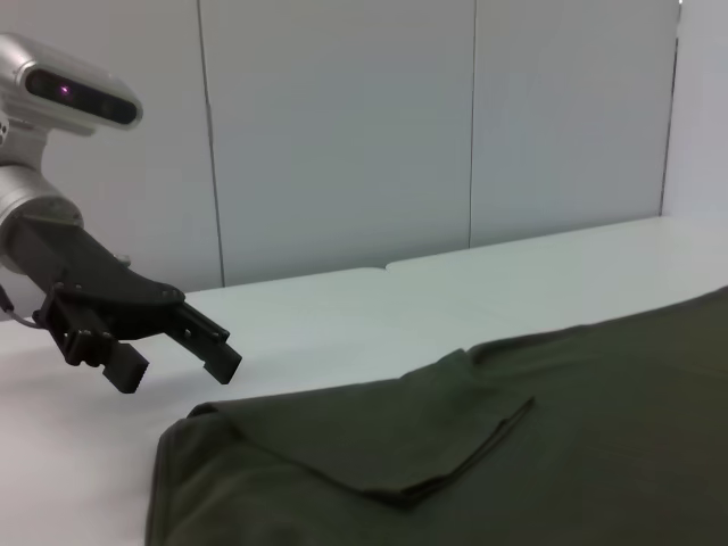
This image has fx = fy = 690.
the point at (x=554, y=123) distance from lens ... 1.09 m
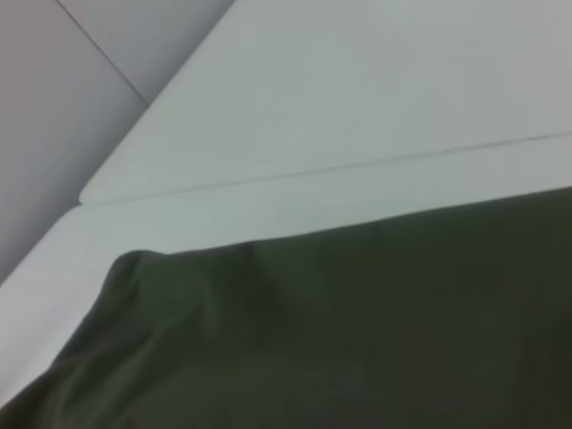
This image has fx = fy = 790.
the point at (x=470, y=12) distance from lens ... 0.63 m
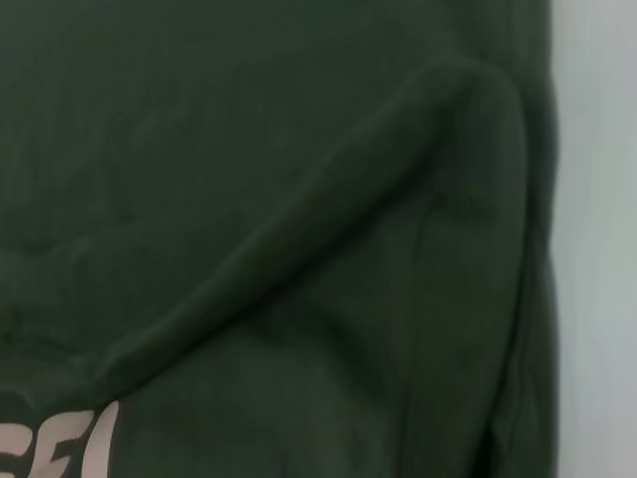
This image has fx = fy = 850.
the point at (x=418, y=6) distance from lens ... 0.33 m
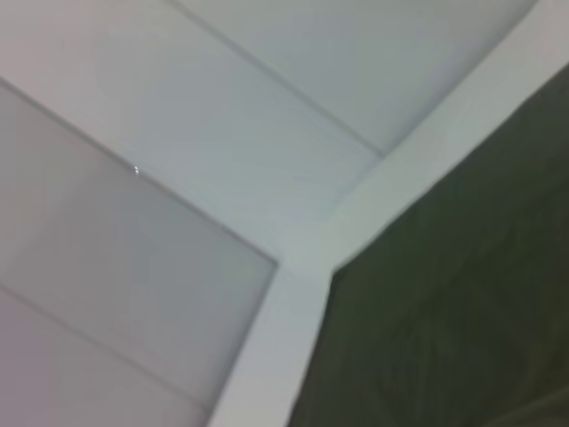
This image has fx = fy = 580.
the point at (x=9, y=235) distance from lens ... 1.05 m
